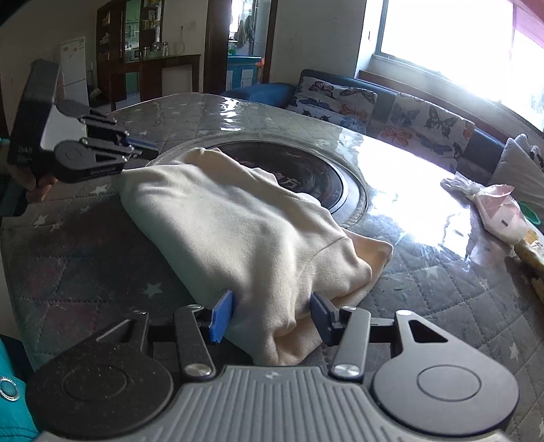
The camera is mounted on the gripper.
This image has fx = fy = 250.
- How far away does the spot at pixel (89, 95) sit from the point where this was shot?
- 3127 millimetres.
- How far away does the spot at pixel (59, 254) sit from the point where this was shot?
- 192 millimetres.
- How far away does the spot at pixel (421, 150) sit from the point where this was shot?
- 1418 millimetres.
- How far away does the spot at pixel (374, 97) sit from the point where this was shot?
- 1506 millimetres.
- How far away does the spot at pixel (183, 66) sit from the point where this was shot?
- 2317 millimetres.
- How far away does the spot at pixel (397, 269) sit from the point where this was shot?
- 228 millimetres.
